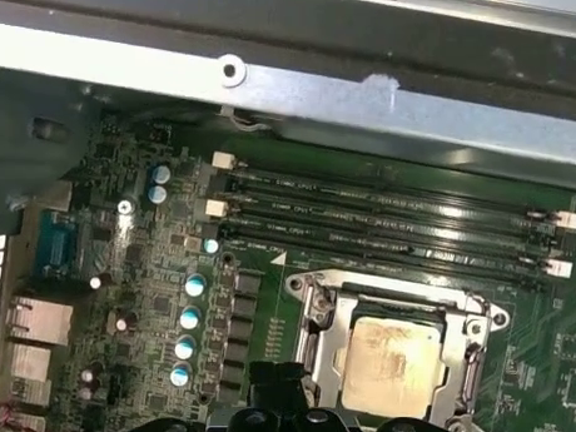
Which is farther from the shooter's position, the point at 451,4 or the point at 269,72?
the point at 451,4

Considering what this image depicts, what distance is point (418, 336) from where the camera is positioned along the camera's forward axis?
22.7cm

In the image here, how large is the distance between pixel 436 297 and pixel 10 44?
0.668 feet

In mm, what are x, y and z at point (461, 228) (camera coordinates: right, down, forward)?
(77, 5, 230)

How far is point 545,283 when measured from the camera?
0.235 meters

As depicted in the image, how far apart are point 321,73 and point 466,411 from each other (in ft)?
0.679

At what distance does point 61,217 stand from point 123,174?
33 mm

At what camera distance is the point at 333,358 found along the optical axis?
0.226m

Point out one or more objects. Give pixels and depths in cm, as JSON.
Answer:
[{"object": "cover", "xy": [337, 333], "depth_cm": 22.5}, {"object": "cpu", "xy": [392, 354], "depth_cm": 22.6}]

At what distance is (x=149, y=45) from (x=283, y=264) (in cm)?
16.3

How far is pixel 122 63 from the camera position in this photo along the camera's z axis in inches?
2.86

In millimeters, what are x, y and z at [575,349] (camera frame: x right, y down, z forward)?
(131, 61, 241)

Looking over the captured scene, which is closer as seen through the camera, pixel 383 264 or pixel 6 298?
pixel 6 298

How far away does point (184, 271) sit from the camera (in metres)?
0.225

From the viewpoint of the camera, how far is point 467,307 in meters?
0.233

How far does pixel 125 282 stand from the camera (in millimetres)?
223

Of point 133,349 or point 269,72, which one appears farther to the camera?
point 133,349

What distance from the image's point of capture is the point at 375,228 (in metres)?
0.228
